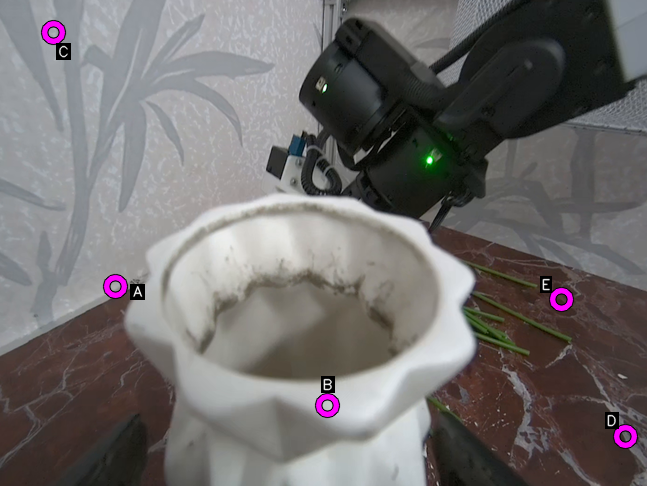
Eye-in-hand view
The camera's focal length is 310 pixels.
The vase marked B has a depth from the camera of 0.044 m.
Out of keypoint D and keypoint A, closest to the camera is keypoint D.
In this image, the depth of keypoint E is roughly 0.466 m.
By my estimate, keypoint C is 0.313 m from the camera.
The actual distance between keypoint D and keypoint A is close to 0.606 m.
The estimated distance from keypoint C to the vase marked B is 0.461 m.
